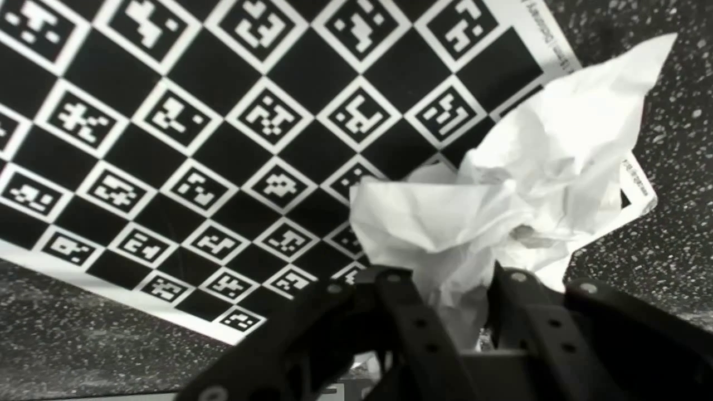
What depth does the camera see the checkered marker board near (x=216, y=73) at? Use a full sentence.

In this image, the depth of the checkered marker board near (x=216, y=73) is roughly 122 mm.

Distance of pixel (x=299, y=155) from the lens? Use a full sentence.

Pixel (x=299, y=155) is at a depth of 144 mm.

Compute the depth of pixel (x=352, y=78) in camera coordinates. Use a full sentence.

The depth at pixel (x=352, y=78) is 126 mm.

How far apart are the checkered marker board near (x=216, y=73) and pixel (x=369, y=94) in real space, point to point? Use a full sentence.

The 3D distance between the checkered marker board near (x=216, y=73) and pixel (x=369, y=94) comes to 47 mm.

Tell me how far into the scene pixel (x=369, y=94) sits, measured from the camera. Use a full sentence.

In camera coordinates, pixel (x=369, y=94) has a depth of 130 mm.

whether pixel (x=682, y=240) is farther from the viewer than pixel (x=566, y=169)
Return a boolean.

true

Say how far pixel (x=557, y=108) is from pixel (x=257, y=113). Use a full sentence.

Pixel (x=257, y=113) lies at a distance from pixel (x=557, y=108) of about 92 mm.

